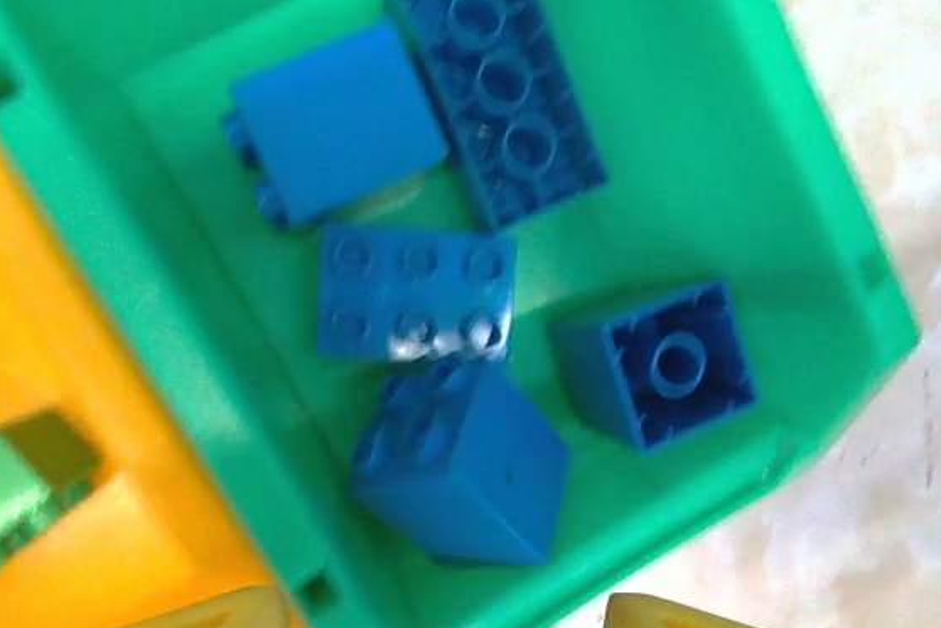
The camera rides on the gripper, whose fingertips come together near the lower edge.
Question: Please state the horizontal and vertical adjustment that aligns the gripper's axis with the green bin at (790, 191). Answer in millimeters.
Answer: right by 62 mm, up by 51 mm

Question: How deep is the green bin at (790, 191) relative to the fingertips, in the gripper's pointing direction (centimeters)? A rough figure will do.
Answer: around 5 cm

